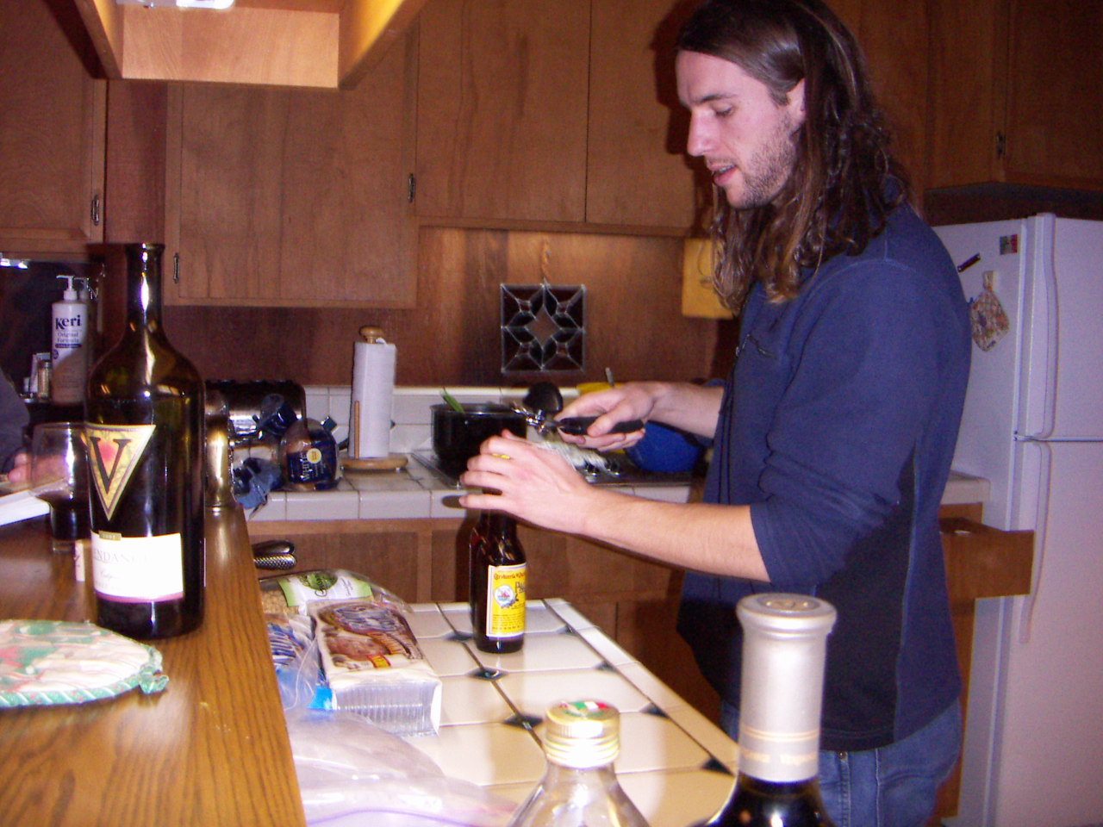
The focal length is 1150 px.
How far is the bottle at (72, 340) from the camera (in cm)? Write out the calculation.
Opposite edges: (70, 277), (69, 403)
True span ≈ 26.6 cm
Span in the image = √((70 - 69)² + (403 - 277)²) = 126 px
Distance = focal length · true span / span in the image = 1150 · 26.6 / 126 = 242.8 cm
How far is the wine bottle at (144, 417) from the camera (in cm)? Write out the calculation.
Opposite edges: (144, 242), (144, 639)
True span ≈ 35.1 cm
Span in the image = 639 - 242 = 397 px
Distance = focal length · true span / span in the image = 1150 · 35.1 / 397 = 101.7 cm
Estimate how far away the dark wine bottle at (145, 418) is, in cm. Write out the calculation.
Opposite edges: (145, 242), (145, 639)
True span ≈ 35.1 cm
Span in the image = 639 - 242 = 397 px
Distance = focal length · true span / span in the image = 1150 · 35.1 / 397 = 101.7 cm
